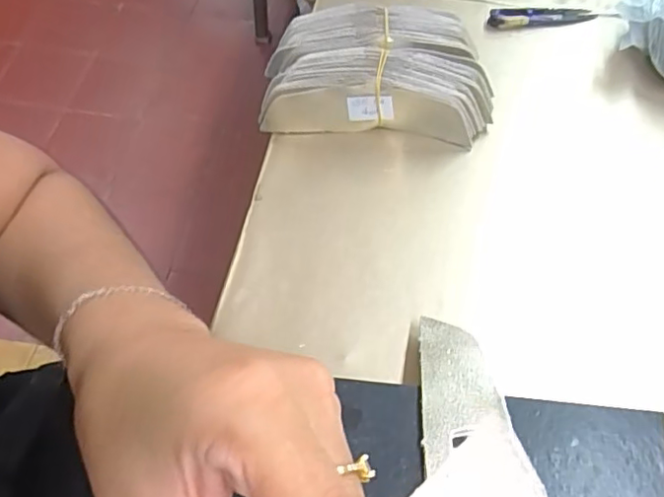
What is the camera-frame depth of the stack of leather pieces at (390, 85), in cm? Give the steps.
Edges: (264, 71), (492, 89)
Actual size across the view ≈ 18.6 cm
Size in pixels = √((492 − 264)² + (89 − 71)²) = 229 px
Focal length ≈ 580 px
Depth = focal length × actual size / size in pixels = 580 × 18.6 / 229 = 47.1 cm
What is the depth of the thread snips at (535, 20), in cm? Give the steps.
Edges: (487, 18), (595, 18)
Actual size across the view ≈ 10.1 cm
Size in pixels = 595 − 487 = 108 px
Depth = focal length × actual size / size in pixels = 580 × 10.1 / 108 = 54.2 cm
